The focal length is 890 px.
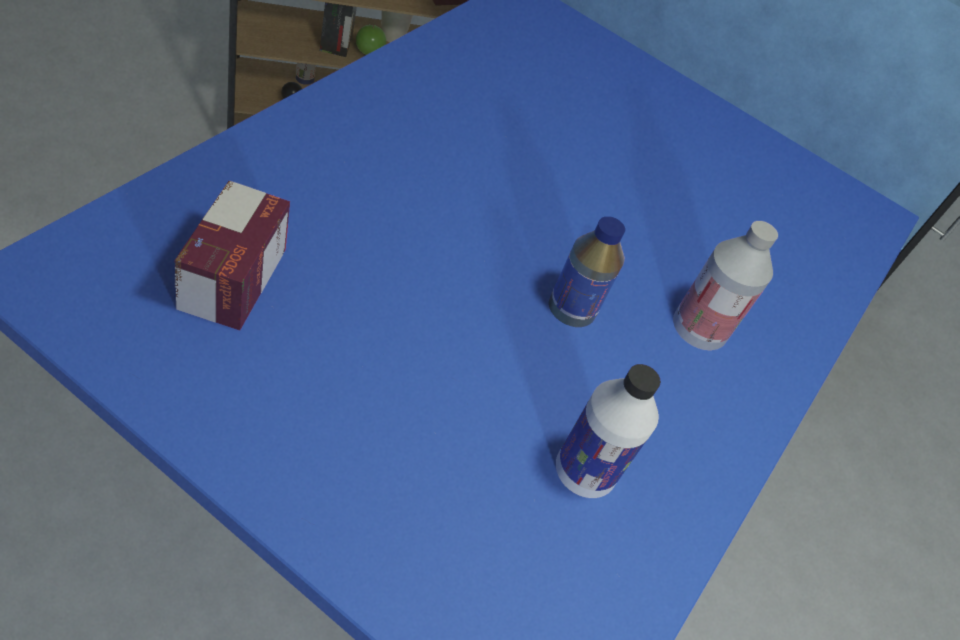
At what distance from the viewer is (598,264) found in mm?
951

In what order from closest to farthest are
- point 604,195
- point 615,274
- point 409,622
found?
point 409,622 → point 615,274 → point 604,195

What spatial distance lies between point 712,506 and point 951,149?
27.19 inches

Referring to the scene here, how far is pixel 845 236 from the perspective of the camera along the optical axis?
125.4cm

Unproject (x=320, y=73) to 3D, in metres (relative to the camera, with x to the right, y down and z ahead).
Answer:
(-0.429, -0.663, 2.397)

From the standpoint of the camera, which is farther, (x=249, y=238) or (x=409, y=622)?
(x=249, y=238)

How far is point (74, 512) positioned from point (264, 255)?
3.382 feet

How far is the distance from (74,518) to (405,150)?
3.364 ft

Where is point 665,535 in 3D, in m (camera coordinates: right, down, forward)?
(0.182, 0.212, 0.877)

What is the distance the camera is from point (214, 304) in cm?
89.1

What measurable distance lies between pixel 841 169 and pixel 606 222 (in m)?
0.601

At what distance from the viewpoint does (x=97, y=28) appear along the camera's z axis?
2575mm

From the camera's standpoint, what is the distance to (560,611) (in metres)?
0.801

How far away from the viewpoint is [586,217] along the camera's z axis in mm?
1151

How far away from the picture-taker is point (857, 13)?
1.224 metres

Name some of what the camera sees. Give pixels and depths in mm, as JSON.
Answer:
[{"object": "bottle", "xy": [609, 432], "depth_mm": 802}]

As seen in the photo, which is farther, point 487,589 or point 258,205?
point 258,205

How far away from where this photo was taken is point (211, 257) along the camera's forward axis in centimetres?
86.7
